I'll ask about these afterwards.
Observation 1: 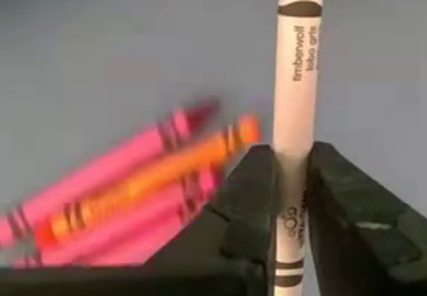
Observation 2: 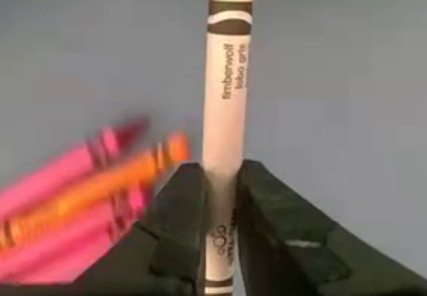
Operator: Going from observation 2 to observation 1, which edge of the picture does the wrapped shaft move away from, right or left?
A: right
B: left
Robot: B
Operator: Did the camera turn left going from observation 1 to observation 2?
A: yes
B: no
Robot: B
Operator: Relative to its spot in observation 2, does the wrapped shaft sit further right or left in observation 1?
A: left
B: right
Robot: B
